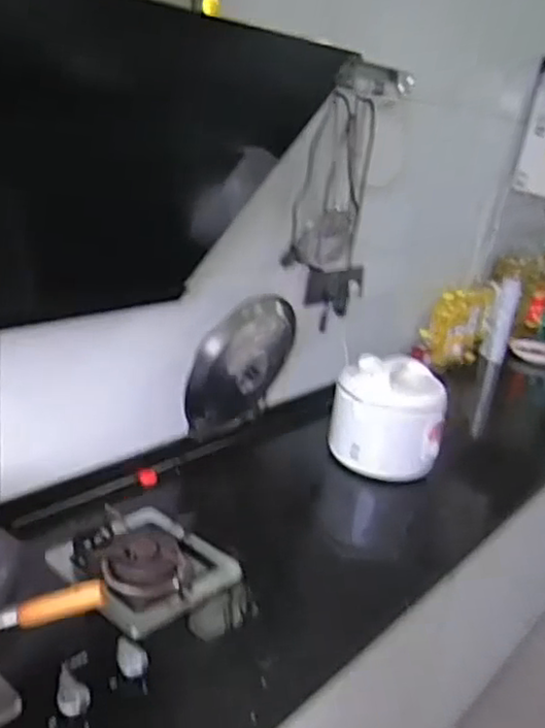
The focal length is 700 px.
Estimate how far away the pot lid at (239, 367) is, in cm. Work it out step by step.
Opposite edges: (274, 294), (197, 439)
Real span ≈ 36.5 cm
Span in the image = sqrt((274 - 197)^2 + (439 - 294)^2) = 164 px
Depth = focal length * real span / span in the image = 700 * 36.5 / 164 = 155.8 cm
